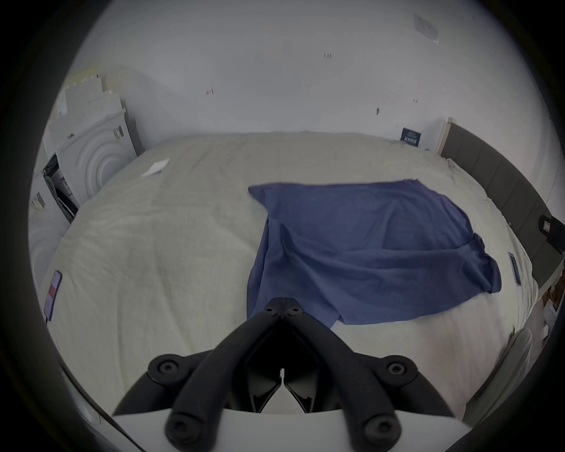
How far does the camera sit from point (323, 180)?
425 millimetres

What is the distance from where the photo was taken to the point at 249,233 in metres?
0.29

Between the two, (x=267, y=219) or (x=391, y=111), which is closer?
(x=267, y=219)

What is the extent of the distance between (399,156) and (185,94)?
3.944 ft

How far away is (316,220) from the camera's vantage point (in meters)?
0.31

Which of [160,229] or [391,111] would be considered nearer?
[160,229]

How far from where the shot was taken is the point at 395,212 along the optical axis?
33.2cm

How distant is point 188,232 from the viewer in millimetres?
289

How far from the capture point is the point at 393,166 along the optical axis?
53.0 cm

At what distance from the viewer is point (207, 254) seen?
0.26 metres

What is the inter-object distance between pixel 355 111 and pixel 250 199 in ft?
2.86

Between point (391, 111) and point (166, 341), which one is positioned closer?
point (166, 341)

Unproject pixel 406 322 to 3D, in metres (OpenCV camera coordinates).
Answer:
(0.188, 0.147, 0.179)

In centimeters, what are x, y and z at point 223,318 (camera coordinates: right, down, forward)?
(-8.0, 12.3, 19.3)

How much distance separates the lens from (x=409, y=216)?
1.067ft

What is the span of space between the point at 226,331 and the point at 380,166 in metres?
0.64

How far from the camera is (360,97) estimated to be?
69.0 centimetres

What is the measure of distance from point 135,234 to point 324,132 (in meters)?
0.92

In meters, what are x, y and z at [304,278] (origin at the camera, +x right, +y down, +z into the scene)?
(0.030, 0.076, 0.232)

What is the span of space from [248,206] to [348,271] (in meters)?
0.23

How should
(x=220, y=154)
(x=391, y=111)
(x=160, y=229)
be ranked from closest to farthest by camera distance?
(x=160, y=229)
(x=220, y=154)
(x=391, y=111)

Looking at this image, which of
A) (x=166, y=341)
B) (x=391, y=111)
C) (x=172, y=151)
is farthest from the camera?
(x=391, y=111)

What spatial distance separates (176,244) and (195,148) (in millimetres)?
569
